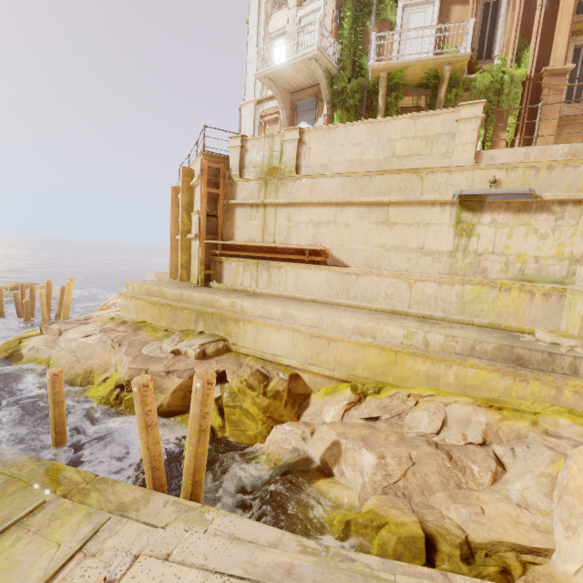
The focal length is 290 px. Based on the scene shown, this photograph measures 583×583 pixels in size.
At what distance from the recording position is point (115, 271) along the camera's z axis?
5009 cm

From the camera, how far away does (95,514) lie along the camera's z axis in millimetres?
4535

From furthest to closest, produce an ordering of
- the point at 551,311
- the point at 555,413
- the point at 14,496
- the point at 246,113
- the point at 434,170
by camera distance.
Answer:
the point at 246,113 → the point at 434,170 → the point at 551,311 → the point at 555,413 → the point at 14,496

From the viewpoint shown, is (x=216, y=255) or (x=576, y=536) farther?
(x=216, y=255)

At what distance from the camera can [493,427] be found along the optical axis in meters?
5.30

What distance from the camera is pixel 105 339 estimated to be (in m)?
9.15

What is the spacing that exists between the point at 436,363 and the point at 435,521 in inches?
117

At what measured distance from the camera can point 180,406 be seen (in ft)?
25.8

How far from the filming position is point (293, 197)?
9984 millimetres

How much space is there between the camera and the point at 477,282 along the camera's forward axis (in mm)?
7566

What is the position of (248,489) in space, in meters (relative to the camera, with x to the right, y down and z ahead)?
(-0.91, 4.15, 6.11)

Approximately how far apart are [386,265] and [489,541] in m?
6.31

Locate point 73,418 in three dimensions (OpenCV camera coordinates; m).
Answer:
(-6.02, 3.50, 8.04)

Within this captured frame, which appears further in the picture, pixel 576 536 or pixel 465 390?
pixel 465 390

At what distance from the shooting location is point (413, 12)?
1241cm

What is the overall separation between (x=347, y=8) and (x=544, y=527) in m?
18.2

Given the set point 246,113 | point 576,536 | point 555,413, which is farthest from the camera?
point 246,113

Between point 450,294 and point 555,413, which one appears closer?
point 555,413

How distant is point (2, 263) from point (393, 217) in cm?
6769

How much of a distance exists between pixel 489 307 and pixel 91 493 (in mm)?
9360

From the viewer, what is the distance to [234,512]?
19.1 feet

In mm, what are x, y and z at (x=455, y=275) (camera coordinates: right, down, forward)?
(4477, -434, 7938)

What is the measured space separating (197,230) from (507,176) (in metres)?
10.0
